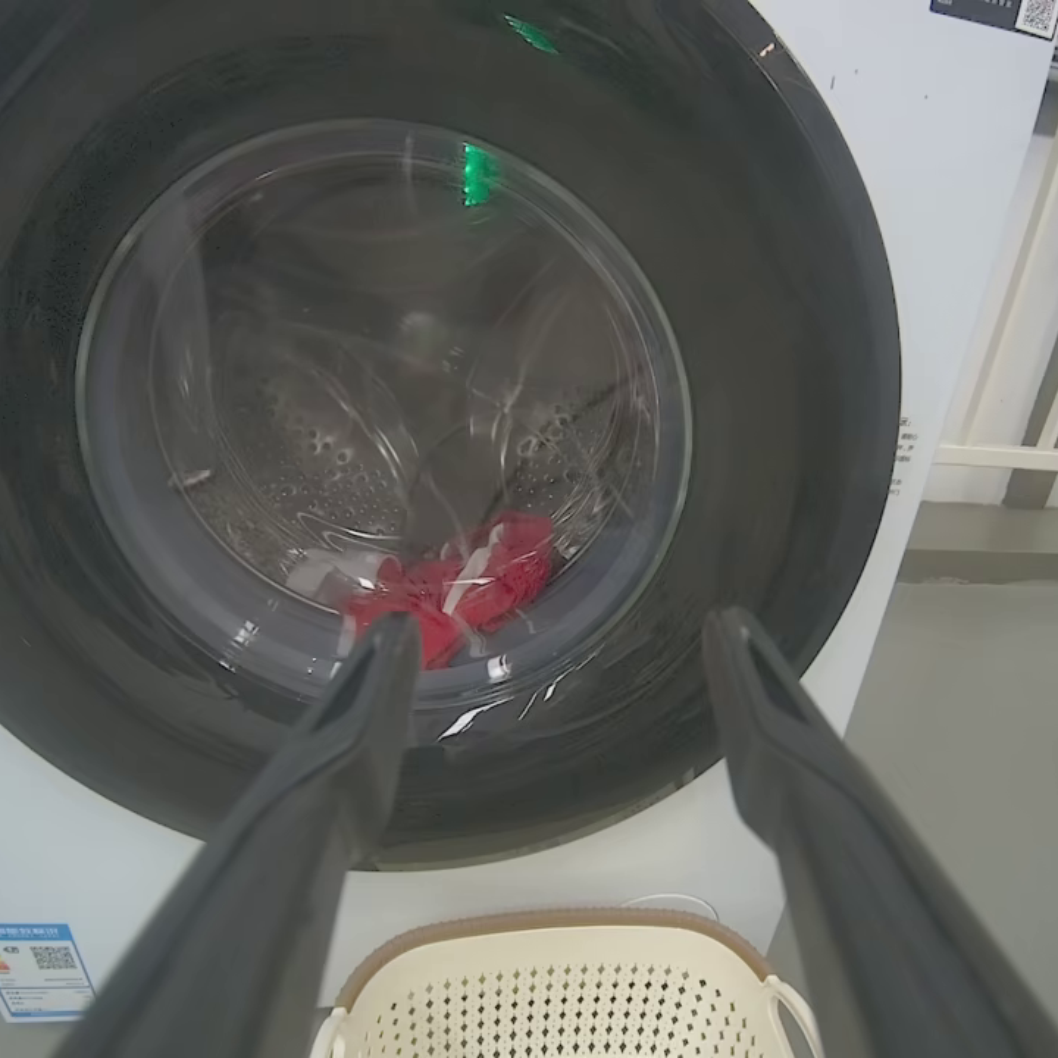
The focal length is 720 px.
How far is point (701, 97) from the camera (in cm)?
27.7
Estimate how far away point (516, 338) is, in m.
0.403
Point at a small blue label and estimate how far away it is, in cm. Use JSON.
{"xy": [27, 949], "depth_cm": 45.3}
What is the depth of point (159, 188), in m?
0.293
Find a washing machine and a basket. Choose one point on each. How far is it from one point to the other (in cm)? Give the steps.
Washing machine: pixel (93, 394), depth: about 33.7 cm
Basket: pixel (622, 982), depth: about 49.6 cm
Offset across the image: about 46.9 cm
Depth offset = 49.6 - 33.7 = 15.9 cm
Total distance = sqrt(offset across the image^2 + depth offset^2) = sqrt(46.9^2 + 15.9^2) = 49.5 cm
